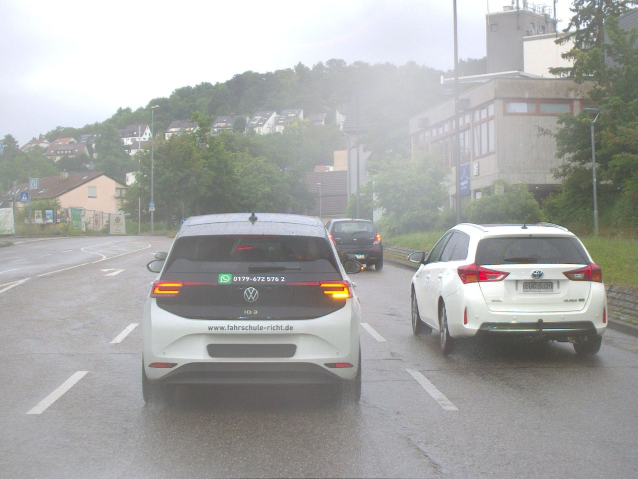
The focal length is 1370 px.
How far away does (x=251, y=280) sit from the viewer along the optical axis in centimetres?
1006

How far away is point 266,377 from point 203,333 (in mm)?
568

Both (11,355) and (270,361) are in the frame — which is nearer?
(270,361)

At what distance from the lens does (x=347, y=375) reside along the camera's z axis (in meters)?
9.91

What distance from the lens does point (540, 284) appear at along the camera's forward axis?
13850 mm

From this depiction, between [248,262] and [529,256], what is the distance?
467 centimetres

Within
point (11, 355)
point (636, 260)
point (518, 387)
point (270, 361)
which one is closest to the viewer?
point (270, 361)

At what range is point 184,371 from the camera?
10098mm

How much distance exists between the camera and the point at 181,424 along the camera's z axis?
10.0 meters

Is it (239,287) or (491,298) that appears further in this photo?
(491,298)

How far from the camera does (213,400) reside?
996cm

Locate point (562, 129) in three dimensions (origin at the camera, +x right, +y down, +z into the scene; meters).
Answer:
(9.20, -4.12, 51.82)

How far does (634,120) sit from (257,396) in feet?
136

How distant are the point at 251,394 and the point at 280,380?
0.77ft

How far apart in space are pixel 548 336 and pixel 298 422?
176 inches

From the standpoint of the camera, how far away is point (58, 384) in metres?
12.4

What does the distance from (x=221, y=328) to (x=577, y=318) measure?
5.12 m

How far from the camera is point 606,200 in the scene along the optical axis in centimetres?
5198

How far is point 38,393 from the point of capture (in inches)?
463

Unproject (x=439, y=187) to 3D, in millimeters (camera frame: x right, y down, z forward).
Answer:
(4737, -2035, 53933)

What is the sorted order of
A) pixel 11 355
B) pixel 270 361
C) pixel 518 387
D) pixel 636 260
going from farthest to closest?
pixel 636 260
pixel 11 355
pixel 518 387
pixel 270 361

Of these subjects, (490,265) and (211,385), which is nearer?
(211,385)

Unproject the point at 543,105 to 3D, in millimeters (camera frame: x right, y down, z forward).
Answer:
(10510, -6236, 64011)
